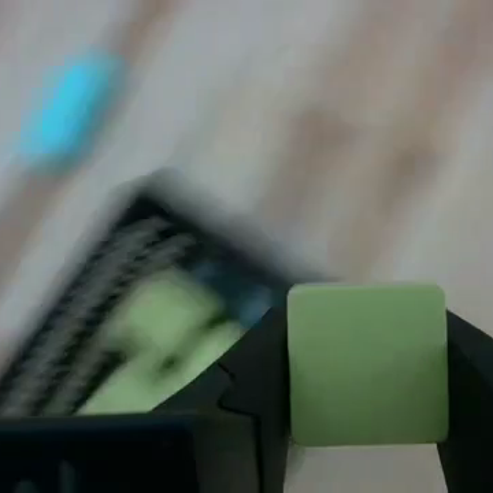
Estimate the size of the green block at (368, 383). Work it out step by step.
Actual span ≈ 2.9 cm
Edge pixels: (365, 285), (370, 444)
Span in the image = √((370 - 365)² + (444 - 285)²) = 159 px
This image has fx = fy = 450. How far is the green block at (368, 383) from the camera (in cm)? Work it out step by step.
Distance from the camera = focal length × actual span / span in the image = 450 × 2.9 / 159 = 8.2 cm
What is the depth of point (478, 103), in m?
0.23
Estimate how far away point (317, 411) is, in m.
0.08
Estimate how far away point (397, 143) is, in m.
0.23
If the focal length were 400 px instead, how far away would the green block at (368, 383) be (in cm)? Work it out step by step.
Distance from the camera = focal length × actual span / span in the image = 400 × 2.9 / 159 = 7.3 cm
